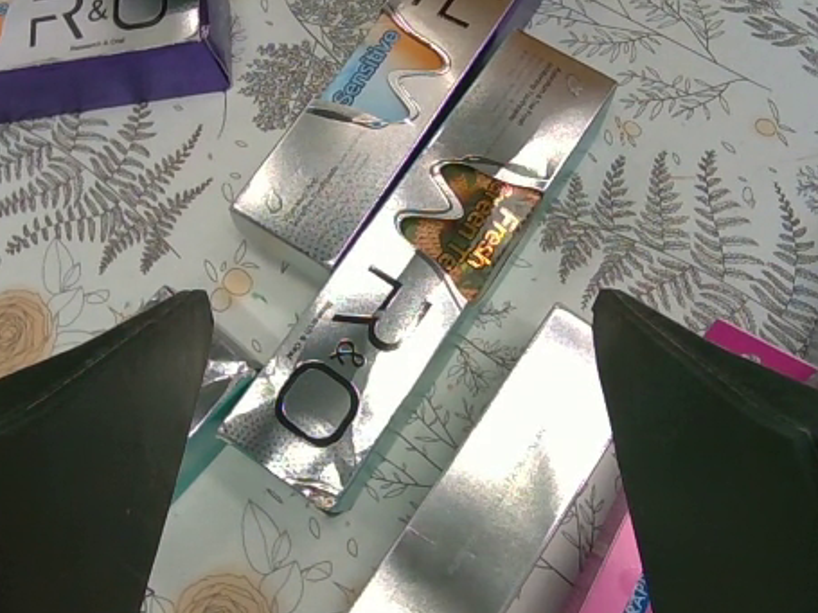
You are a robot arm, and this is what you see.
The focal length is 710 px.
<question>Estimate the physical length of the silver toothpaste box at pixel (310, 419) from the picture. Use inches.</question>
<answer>The estimate for the length of the silver toothpaste box at pixel (310, 419) is 7.2in.</answer>
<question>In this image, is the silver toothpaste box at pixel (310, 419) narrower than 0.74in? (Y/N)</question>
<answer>N</answer>
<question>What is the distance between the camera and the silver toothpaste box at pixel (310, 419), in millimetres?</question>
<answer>The camera is separated from the silver toothpaste box at pixel (310, 419) by 229mm.</answer>
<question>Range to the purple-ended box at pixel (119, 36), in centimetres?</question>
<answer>The purple-ended box at pixel (119, 36) has a depth from the camera of 29.2cm.</answer>
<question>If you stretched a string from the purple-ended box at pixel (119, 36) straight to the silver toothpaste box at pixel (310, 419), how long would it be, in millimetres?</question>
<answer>The Euclidean distance from the purple-ended box at pixel (119, 36) to the silver toothpaste box at pixel (310, 419) measures 177mm.</answer>
